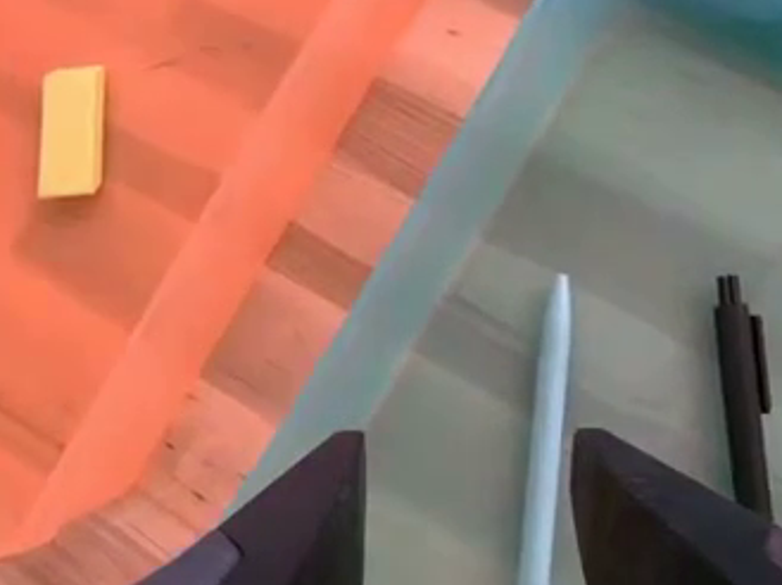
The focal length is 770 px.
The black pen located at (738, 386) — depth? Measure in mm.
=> Around 233 mm
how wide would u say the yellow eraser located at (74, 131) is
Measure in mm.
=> Around 22 mm
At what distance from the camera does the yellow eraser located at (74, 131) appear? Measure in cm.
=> Around 26.9 cm
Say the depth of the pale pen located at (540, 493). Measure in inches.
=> Around 9.4 in
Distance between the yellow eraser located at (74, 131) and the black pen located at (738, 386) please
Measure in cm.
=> Around 23.6 cm
